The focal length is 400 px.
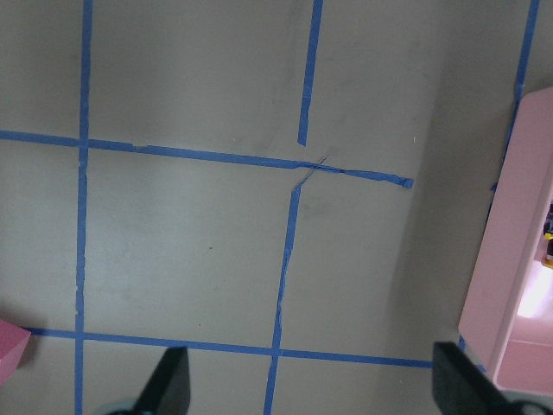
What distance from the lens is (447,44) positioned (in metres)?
0.438

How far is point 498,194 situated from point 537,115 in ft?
0.311

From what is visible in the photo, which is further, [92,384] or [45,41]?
[92,384]

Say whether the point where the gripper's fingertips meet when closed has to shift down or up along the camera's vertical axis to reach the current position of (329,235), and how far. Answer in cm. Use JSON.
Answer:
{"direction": "up", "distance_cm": 2.6}

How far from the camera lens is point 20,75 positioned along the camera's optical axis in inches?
16.98

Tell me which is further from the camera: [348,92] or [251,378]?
[251,378]

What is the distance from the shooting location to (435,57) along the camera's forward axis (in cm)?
44.1

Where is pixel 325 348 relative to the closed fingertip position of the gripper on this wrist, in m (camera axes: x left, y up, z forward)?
(-0.048, -0.119, 0.347)

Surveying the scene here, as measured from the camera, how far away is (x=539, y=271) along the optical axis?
1.616ft

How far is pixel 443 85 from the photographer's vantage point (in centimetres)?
44.7

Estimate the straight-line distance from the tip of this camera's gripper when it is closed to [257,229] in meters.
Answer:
0.317

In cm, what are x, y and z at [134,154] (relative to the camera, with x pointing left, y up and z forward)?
(16.1, 6.2, 45.2)

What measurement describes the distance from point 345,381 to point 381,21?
43.4cm

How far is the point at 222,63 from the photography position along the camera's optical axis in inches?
17.15

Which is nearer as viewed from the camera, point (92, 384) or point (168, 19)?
point (168, 19)

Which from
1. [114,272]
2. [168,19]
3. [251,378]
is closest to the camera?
[168,19]

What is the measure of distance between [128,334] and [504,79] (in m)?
0.532

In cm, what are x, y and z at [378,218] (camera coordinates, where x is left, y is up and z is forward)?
(-11.9, -1.1, 47.5)

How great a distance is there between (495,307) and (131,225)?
1.363 ft

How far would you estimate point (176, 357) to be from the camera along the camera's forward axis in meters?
0.135

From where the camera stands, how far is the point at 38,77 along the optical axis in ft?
1.417

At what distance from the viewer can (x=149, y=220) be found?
0.468 meters

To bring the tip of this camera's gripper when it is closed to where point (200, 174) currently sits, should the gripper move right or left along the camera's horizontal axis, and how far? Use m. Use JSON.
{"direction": "left", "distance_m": 0.100}

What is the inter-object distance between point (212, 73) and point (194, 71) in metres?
0.019

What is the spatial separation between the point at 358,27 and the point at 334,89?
0.069 metres

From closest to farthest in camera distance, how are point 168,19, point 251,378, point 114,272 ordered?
point 168,19 < point 114,272 < point 251,378

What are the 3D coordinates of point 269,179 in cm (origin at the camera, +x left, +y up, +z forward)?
(1.0, 3.4, 46.2)
